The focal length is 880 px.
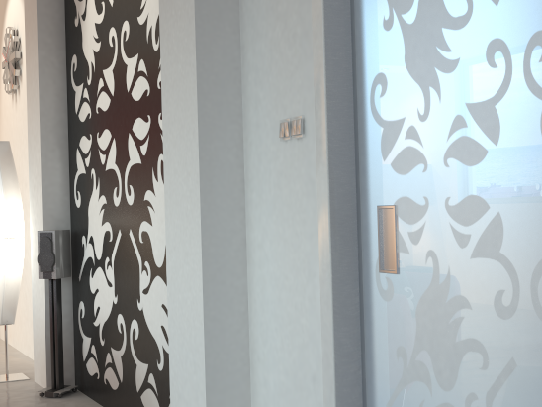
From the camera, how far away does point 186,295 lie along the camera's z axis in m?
3.64

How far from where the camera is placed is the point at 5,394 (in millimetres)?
5860

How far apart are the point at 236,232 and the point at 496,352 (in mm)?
1379

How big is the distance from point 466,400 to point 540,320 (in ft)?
1.28

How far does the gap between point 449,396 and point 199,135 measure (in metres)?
1.46

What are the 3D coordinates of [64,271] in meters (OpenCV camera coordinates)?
(-1.39, 0.46, 5.83)

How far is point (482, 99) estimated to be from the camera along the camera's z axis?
2.46 metres

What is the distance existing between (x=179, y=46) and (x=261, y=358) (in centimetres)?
133

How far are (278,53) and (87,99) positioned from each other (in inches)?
103

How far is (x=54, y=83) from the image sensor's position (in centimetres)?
603

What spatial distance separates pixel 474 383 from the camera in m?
2.52

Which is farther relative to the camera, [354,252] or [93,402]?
[93,402]

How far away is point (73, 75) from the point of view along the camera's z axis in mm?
5899

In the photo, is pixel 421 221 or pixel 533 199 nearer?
pixel 533 199

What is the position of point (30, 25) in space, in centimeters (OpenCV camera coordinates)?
(-172, -128, 617)

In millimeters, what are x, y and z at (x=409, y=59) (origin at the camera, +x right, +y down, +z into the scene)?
(426, -442, 2743)

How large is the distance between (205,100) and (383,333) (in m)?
1.21

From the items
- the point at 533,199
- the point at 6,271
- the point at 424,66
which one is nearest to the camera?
the point at 533,199

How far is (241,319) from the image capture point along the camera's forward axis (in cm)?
356

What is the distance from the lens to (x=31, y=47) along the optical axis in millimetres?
6157

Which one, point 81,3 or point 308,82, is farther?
point 81,3

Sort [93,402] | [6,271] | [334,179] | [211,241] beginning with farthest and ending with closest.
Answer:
1. [6,271]
2. [93,402]
3. [211,241]
4. [334,179]

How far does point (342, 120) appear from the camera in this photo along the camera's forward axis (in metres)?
3.00
